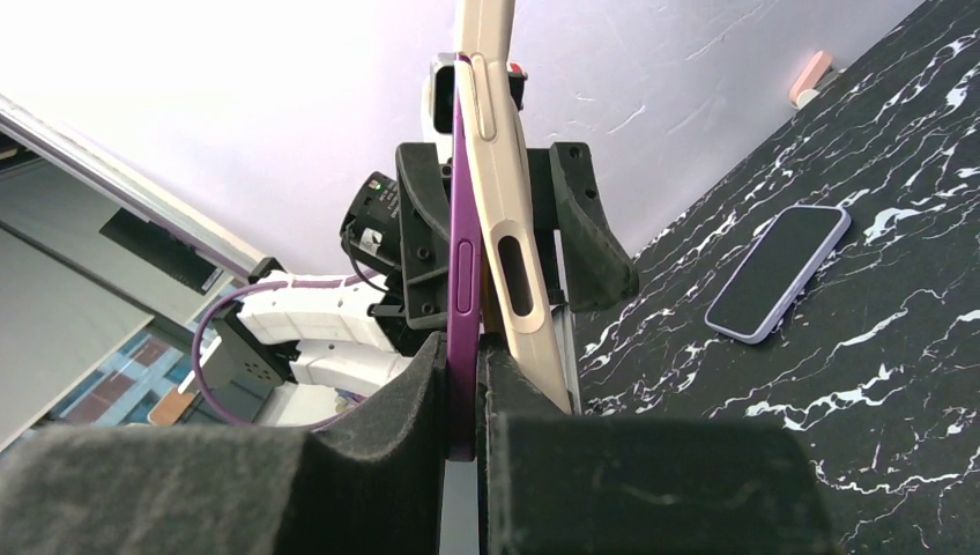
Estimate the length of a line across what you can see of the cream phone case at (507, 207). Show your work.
Physical span: about 1.2 cm
Endpoints: (478, 211), (530, 204)
Span in pixels = sqrt((530 - 478)^2 + (211 - 204)^2) = 52 px
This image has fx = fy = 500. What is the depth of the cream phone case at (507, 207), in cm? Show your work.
Distance from the camera = focal length * physical span / span in pixels = 500 * 1.2 / 52 = 11.5 cm
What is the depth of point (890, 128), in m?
0.48
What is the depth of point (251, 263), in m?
0.81
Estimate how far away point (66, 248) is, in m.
2.83
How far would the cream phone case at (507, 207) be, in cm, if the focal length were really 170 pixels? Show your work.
Distance from the camera = focal length * physical span / span in pixels = 170 * 1.2 / 52 = 3.9 cm
